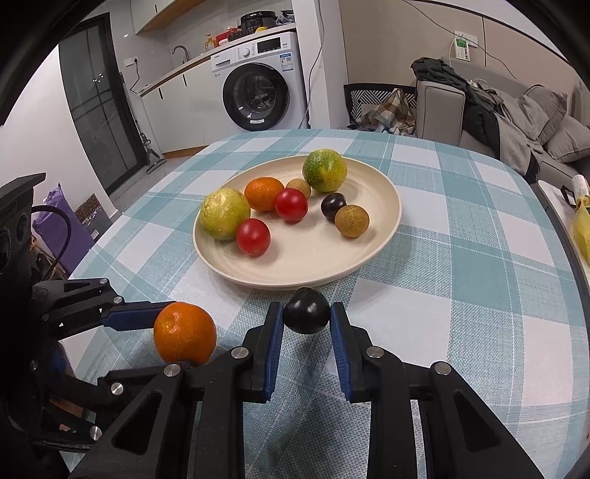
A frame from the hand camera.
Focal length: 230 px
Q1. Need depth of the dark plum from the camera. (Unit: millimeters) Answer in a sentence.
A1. The distance from the camera to the dark plum is 207 mm.

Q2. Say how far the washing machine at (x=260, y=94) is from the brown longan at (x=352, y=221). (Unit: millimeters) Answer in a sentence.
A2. As the crow flies, the washing machine to the brown longan is 1642 mm.

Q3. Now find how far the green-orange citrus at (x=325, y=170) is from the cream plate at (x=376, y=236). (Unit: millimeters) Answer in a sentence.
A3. The vector from the cream plate to the green-orange citrus has a length of 89 mm.

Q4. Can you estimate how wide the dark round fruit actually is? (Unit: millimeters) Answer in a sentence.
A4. From the image, the width of the dark round fruit is estimated at 24 mm.

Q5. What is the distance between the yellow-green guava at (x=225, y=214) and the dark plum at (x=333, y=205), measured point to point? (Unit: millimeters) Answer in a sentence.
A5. The dark plum lies at a distance from the yellow-green guava of about 101 mm.

